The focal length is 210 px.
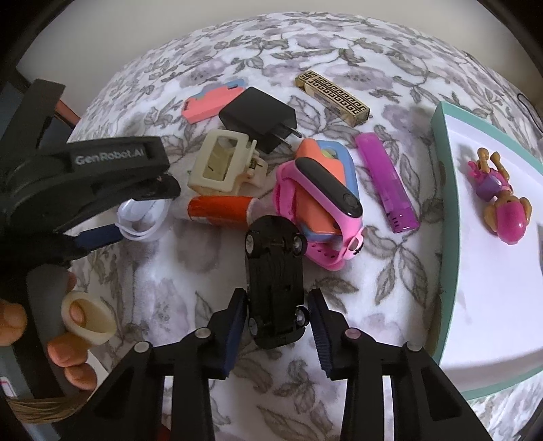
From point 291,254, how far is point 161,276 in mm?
118

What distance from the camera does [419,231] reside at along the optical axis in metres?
0.125

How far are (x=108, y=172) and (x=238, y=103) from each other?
4.81 inches

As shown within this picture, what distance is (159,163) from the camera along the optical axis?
0.092 metres

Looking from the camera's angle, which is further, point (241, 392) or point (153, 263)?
point (153, 263)

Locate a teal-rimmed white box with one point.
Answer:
(482,265)

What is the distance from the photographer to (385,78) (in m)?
0.157

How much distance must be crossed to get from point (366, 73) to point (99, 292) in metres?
0.397

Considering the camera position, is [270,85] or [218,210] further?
[270,85]

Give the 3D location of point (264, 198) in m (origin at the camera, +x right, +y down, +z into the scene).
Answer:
(-0.008, -0.031, 0.154)

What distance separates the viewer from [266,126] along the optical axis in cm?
13.9

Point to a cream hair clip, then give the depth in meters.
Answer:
(221, 166), 0.143 meters

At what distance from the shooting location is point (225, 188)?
136 millimetres

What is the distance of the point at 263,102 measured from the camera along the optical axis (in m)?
0.142

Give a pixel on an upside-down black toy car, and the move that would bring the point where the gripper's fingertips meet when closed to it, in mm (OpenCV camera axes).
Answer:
[275, 282], offset (-1, -14, -21)

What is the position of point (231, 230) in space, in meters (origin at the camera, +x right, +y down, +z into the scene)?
(-0.033, -0.007, 0.154)

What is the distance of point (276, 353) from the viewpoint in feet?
0.417

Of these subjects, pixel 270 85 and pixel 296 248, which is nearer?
pixel 296 248

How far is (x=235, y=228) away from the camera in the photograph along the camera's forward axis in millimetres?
153

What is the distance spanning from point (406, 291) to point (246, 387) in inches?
5.22
